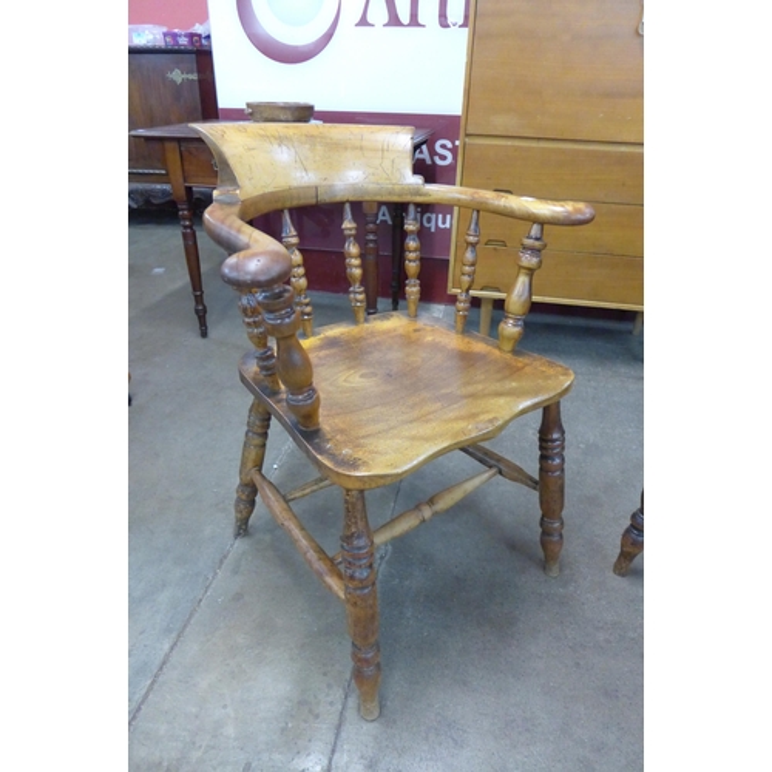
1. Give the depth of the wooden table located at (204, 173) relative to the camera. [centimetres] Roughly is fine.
220cm
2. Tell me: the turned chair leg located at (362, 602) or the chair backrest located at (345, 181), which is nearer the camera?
the turned chair leg
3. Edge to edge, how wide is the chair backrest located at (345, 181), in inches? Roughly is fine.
26in
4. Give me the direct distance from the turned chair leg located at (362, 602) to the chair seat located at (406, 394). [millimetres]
337mm
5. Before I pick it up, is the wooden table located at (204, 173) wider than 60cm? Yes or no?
yes
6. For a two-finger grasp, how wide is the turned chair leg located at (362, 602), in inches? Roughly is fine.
2in
